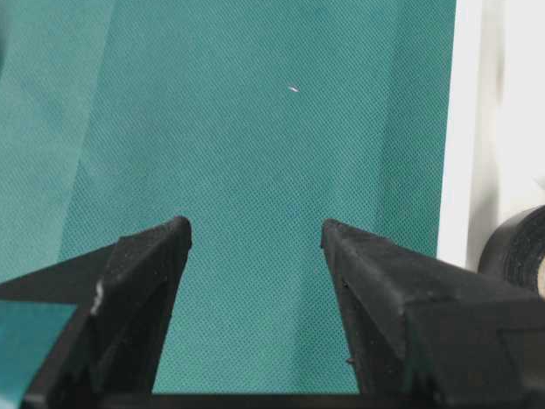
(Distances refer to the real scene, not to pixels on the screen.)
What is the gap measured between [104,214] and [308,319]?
9.5 centimetres

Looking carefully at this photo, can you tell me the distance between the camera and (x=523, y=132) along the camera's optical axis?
0.252m

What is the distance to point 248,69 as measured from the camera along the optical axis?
25.6cm

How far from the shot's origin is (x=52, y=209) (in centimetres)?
23.2

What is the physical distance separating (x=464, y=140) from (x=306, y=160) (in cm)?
6.7

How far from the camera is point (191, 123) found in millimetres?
248

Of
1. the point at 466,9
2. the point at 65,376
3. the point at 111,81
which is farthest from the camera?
the point at 111,81

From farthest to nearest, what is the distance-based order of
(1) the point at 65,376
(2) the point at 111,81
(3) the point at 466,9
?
(2) the point at 111,81 > (3) the point at 466,9 > (1) the point at 65,376

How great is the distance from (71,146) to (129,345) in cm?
14.1

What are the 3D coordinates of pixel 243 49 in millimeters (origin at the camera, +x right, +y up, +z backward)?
(-13, 70, -258)

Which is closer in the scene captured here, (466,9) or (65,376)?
(65,376)

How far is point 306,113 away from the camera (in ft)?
0.837

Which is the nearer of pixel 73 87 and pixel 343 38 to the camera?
pixel 73 87

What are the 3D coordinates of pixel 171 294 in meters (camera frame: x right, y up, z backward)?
(-0.024, -0.022, -0.136)

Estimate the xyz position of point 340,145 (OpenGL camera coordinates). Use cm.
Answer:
(3.0, 2.6, -25.4)

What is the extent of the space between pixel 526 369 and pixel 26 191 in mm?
207

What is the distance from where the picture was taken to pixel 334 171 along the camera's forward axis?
0.251 meters

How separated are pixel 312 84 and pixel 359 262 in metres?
0.154

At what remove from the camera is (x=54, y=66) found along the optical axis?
0.803 feet

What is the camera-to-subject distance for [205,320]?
0.230 meters

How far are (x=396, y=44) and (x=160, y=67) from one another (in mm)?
110

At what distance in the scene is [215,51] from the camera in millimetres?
256

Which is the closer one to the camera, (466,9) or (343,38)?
(466,9)
